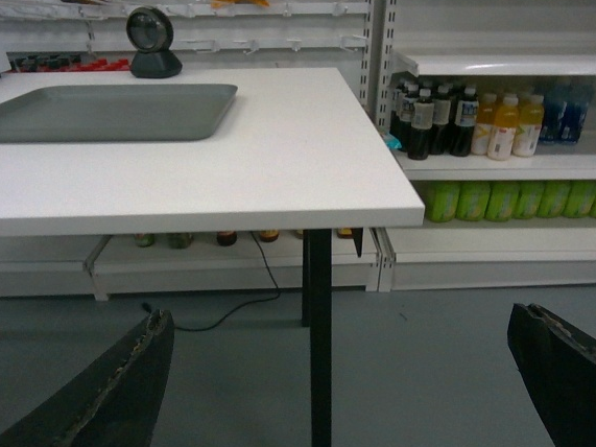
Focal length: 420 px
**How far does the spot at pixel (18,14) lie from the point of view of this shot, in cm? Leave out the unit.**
127.3

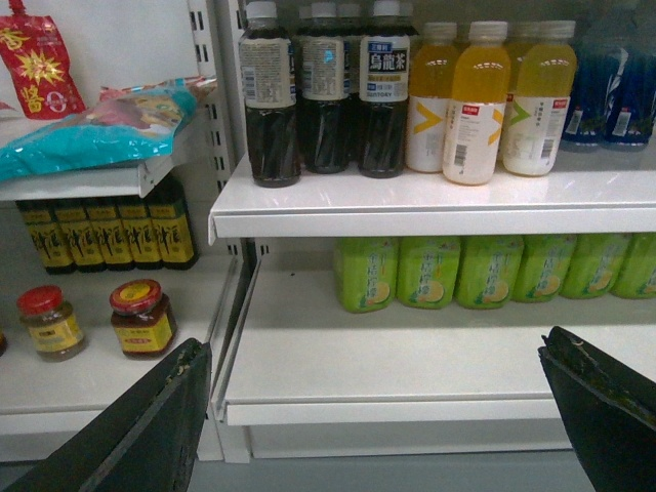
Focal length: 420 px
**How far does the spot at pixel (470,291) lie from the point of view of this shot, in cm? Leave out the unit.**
69.8

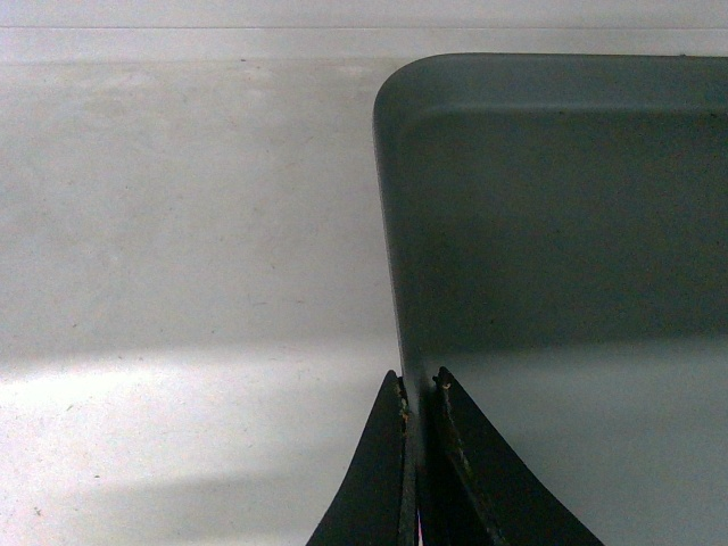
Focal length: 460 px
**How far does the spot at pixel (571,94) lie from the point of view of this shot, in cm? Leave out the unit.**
15.6

